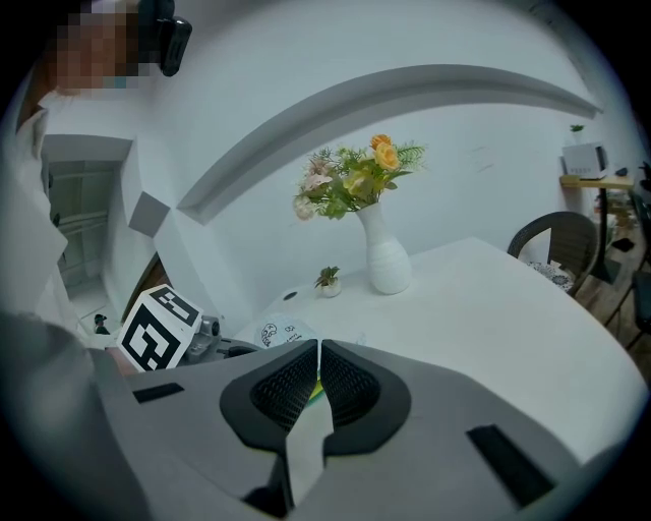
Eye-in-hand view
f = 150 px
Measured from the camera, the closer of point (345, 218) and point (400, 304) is point (400, 304).
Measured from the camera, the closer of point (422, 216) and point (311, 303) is point (311, 303).
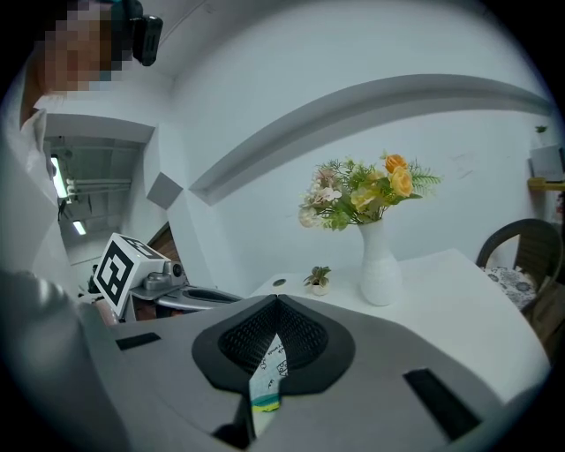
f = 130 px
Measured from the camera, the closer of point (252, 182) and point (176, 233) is point (252, 182).
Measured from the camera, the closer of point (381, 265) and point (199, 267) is point (381, 265).
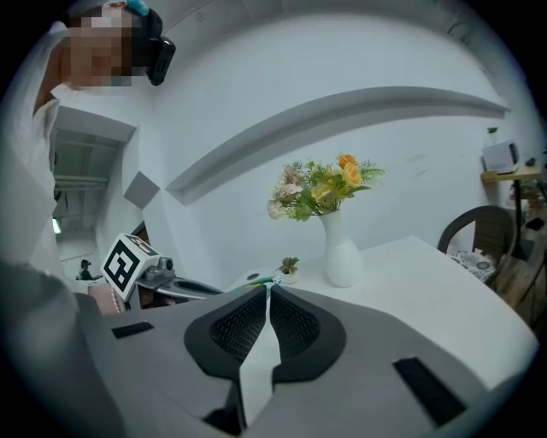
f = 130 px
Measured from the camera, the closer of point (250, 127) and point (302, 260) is point (250, 127).
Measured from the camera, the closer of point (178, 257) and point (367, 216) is point (367, 216).
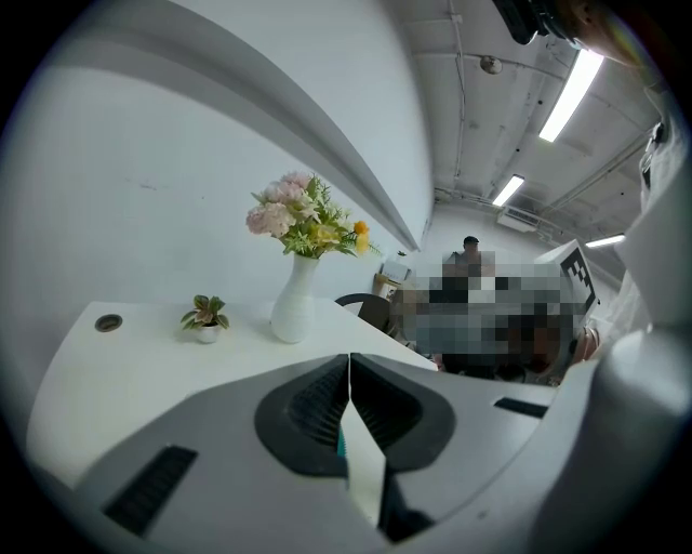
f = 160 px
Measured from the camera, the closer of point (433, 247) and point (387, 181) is point (387, 181).
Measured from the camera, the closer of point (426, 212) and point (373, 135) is point (373, 135).
